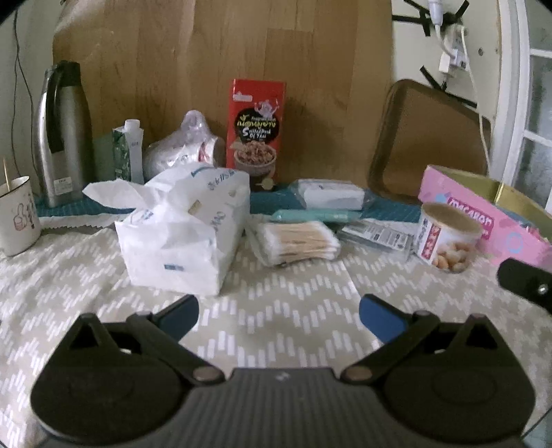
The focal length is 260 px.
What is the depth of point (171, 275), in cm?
17.9
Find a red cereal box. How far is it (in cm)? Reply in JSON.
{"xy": [255, 114], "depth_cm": 34.9}
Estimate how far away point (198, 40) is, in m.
0.35
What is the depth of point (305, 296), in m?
0.20
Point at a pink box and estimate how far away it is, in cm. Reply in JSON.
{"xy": [449, 189], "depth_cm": 35.2}
